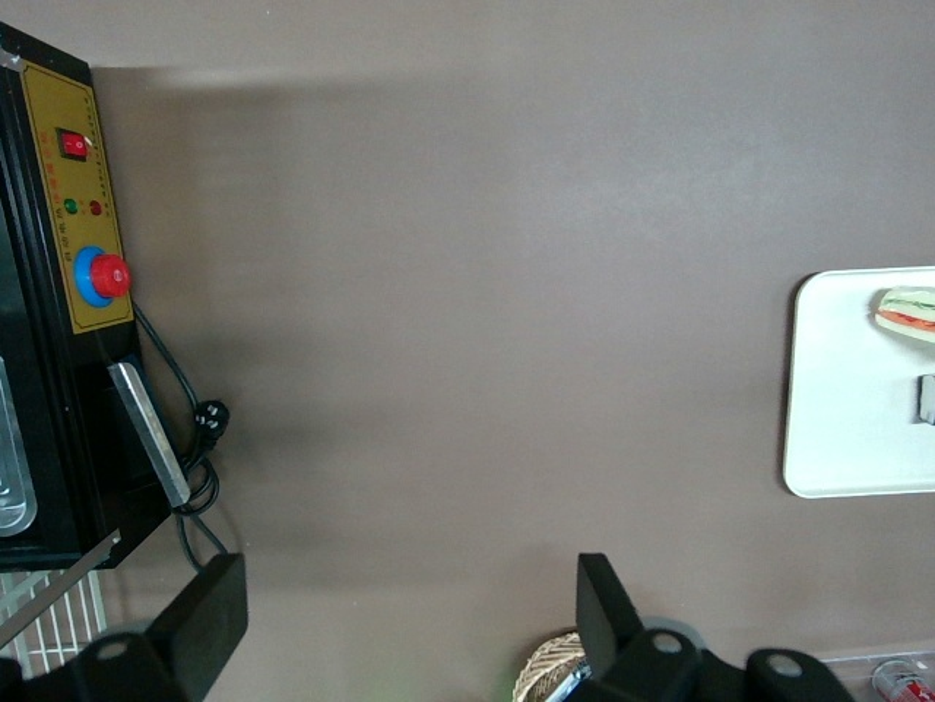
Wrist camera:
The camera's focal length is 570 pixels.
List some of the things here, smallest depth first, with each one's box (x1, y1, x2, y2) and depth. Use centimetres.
white wire rack: [0, 532, 120, 679], 61.7 cm
white tray: [785, 268, 935, 497], 62.0 cm
wicker basket: [513, 632, 584, 702], 63.5 cm

